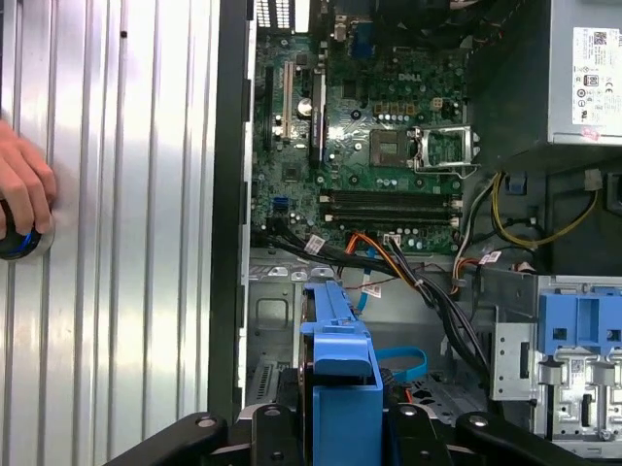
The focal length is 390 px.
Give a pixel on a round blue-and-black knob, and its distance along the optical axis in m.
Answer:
(15,244), 0.407 m

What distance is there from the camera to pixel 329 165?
17.23 inches

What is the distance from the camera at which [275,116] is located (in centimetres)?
43.1

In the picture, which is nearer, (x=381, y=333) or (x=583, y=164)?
(x=583, y=164)

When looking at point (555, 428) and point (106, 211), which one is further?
point (106, 211)

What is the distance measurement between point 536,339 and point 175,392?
0.379 meters

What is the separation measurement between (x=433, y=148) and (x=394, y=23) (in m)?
0.141

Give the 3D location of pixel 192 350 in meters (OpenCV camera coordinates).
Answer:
(-0.135, 0.130, 0.446)

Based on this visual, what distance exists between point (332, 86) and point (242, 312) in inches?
11.25

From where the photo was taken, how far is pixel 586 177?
1.227 ft

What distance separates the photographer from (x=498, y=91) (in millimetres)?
381

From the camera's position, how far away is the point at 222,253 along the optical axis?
0.276 m

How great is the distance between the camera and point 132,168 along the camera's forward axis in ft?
1.465

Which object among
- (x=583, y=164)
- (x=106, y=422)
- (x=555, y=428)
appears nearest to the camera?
(x=555, y=428)

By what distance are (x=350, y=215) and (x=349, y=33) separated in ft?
0.664

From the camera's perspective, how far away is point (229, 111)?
0.911 feet

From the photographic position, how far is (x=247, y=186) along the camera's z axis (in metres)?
0.283

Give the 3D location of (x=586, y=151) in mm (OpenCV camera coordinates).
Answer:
(235, -74, 323)
